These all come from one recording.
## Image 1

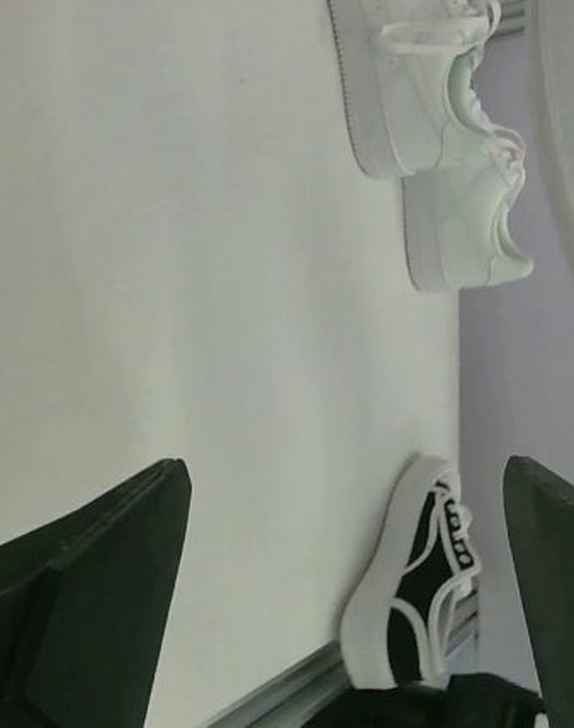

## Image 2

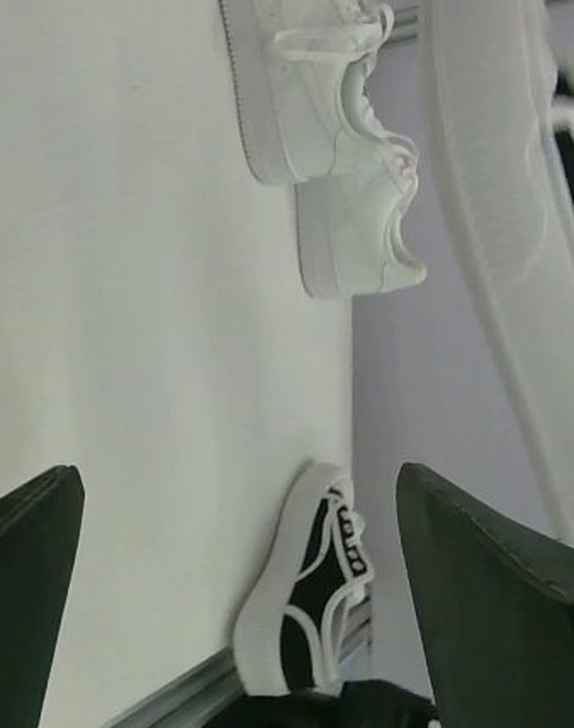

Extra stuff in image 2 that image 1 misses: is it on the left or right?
right

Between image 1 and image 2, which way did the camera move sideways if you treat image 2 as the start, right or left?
left

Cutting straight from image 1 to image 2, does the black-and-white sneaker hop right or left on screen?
left

